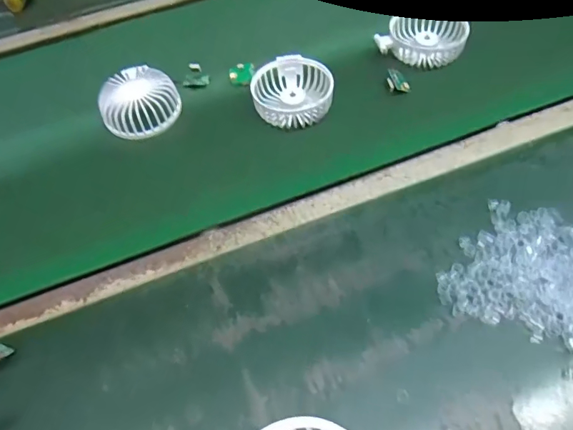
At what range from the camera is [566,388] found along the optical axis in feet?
1.134

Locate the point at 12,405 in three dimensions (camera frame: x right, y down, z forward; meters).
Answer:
(-0.205, 0.143, 0.365)

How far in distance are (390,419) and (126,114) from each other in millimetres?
399

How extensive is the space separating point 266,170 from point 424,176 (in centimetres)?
16.4

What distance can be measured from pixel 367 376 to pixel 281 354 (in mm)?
66

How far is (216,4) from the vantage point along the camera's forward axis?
67.4 centimetres

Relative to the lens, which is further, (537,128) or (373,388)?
(537,128)

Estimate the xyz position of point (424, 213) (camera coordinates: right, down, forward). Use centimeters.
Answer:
(12.3, -0.1, 43.7)

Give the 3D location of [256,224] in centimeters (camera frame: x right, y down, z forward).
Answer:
(-2.7, 0.9, 44.9)

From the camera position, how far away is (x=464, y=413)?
0.338m

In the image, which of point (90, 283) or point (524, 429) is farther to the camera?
point (90, 283)

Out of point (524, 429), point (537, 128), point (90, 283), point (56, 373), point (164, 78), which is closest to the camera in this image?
point (524, 429)

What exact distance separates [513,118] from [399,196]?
16.8 centimetres

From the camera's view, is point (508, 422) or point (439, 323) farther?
point (439, 323)

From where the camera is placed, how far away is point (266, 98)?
1.739 feet

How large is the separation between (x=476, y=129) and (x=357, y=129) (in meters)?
0.121

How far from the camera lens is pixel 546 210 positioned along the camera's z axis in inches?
16.73

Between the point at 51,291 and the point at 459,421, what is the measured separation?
1.129 ft

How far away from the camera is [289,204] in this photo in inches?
18.15

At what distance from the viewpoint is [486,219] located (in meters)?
0.427

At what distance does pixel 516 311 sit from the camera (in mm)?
376

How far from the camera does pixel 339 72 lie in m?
0.564

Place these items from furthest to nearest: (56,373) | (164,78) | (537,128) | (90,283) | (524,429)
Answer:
(164,78) → (537,128) → (90,283) → (56,373) → (524,429)
